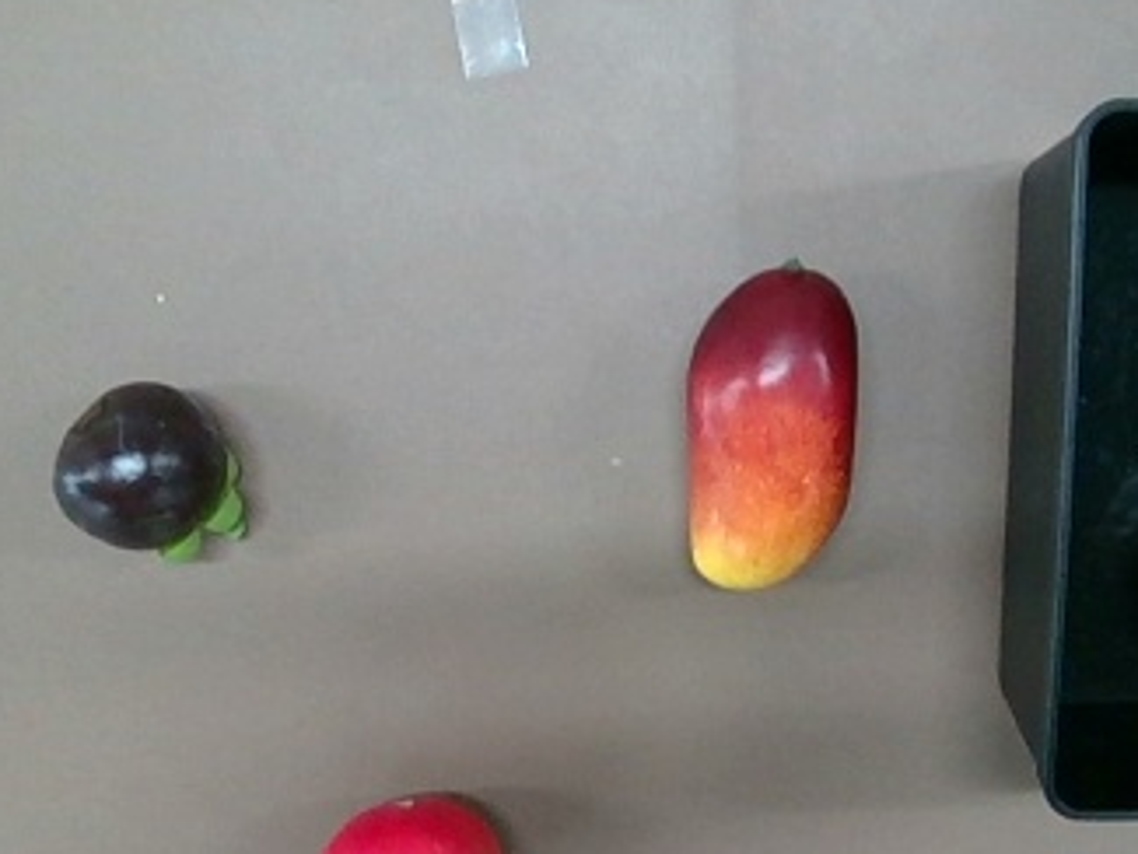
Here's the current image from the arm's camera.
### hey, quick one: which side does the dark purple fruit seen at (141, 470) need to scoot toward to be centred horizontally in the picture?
right

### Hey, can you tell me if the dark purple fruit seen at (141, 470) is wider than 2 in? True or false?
true

